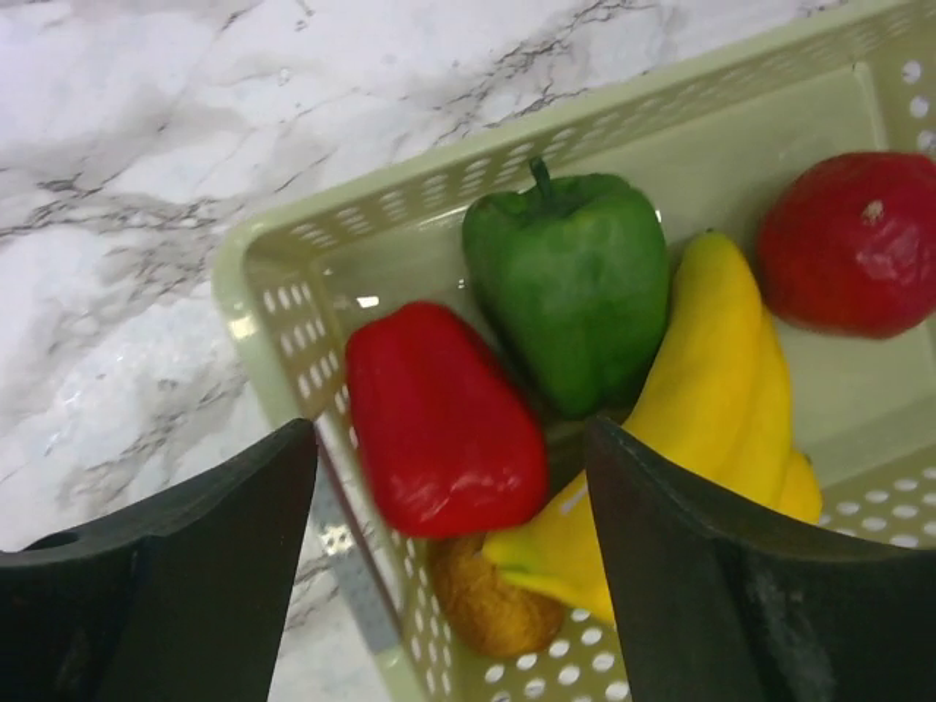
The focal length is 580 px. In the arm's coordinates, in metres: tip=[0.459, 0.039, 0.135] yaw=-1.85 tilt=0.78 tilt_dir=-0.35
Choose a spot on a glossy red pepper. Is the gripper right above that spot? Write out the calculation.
Glossy red pepper: at (454, 446)
Spot straight below the gripper: (443, 396)
Error right in the image ≈ 0.004 m
Error up in the image ≈ -0.017 m
Image right, in the arm's axes = (cos(yaw), sin(yaw)) = (cos(-1.85), sin(-1.85)) = (-0.276, -0.961)
Image up, in the arm's axes = (-sin(yaw), cos(yaw)) = (0.961, -0.276)
Move = error right * image right + error up * image up = 0.004 * (-0.276, -0.961) + (-0.017) * (0.961, -0.276) = (-0.017, 0.001) m
Goal = tip + move = (0.459, 0.039) + (-0.017, 0.001) = (0.442, 0.040) m
Length of the move = sqrt((-0.017)^2 + 0.001^2) = 0.017 m
Lined up (within 0.02 m)? 0.017 < 0.02, so yes
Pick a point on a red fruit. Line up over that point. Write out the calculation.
Red fruit: at (846, 244)
Spot straight below the gripper: (443, 396)
Error right in the image ≈ 0.147 m
Error up in the image ≈ 0.053 m
Image right, in the arm's axes = (cos(yaw), sin(yaw)) = (cos(-1.85), sin(-1.85)) = (-0.276, -0.961)
Image up, in the arm's axes = (-sin(yaw), cos(yaw)) = (0.961, -0.276)
Move = error right * image right + error up * image up = 0.147 * (-0.276, -0.961) + 0.053 * (0.961, -0.276) = (0.010, -0.156) m
Goal = tip + move = (0.459, 0.039) + (0.010, -0.156) = (0.469, -0.117) m
Length of the move = sqrt(0.010^2 + (-0.156)^2) = 0.156 m
Lined up before moving (within 0.02 m)? 0.156 >= 0.02, so no
